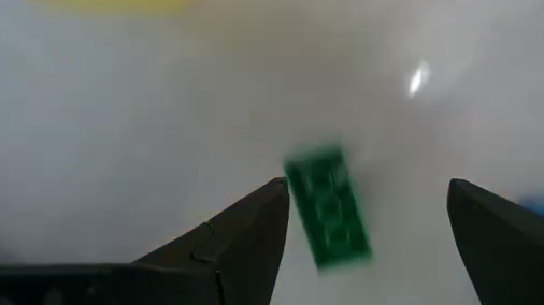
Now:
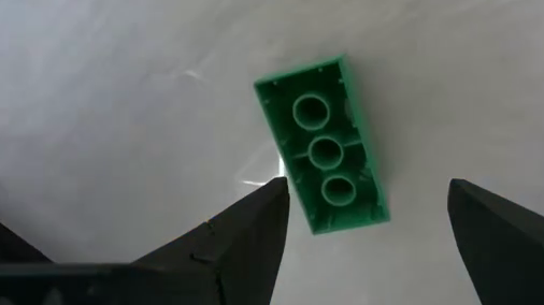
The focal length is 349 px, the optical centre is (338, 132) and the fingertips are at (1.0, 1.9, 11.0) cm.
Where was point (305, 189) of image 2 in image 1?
[312, 237]
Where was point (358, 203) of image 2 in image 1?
[351, 248]
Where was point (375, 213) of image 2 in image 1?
[364, 254]
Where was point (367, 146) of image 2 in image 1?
[358, 205]
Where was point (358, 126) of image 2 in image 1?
[353, 192]
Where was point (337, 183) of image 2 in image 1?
[335, 233]
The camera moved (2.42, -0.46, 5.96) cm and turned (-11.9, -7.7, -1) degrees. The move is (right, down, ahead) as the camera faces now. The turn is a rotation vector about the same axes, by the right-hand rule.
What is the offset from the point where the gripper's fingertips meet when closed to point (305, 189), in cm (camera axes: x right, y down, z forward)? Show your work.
Same point in image 1: (312, 237)
Lens distortion: small
Without the rotation = (312, 237) rotated by (11.9, 7.7, 1) degrees = (358, 161)
Shift in x = 358 - 305 = 53 px
Pixels from centre = 358 - 338 = 20 px
Depth = (focal length · move right - pixels from centre · move ahead) / shift = (349 · 2.42 - 20 · 5.96) / 53 = (844.58 - 119.2) / 53 = 725.38 / 53 = 13.7 cm
Right of the camera = (x - centre x) · depth / focal length = (305 - 338) · 13.7 / 349 = -1.3 cm
Down from the camera = (y - centre y) · depth / focal length = (189 - 132) · 13.7 / 349 = 2.2 cm
From the fingertips = (right, down, depth) - fingertips = (-1.3, 2.2, 13.7) - (1.0, 1.9, 11.0) = (-2.3, 0.3, 2.7) cm
Between the fingers? no
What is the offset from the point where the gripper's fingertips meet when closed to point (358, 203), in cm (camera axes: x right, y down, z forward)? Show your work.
Same point in image 1: (351, 248)
Lens distortion: small
Without the rotation = (351, 248) rotated by (11.9, 7.7, 1) degrees = (396, 173)
Shift in x = 396 - 358 = 38 px
Pixels from centre = 396 - 338 = 58 px
Depth = (focal length · move right - pixels from centre · move ahead) / shift = (349 · 2.42 - 58 · 5.96) / 38 = (844.58 - 345.68) / 38 = 498.9 / 38 = 13.1 cm
Right of the camera = (x - centre x) · depth / focal length = (358 - 338) · 13.1 / 349 = 0.8 cm
Down from the camera = (y - centre y) · depth / focal length = (203 - 132) · 13.1 / 349 = 2.7 cm
From the fingertips = (right, down, depth) - fingertips = (0.8, 2.7, 13.1) - (1.0, 1.9, 11.0) = (-0.2, 0.8, 2.1) cm
Between the fingers? no
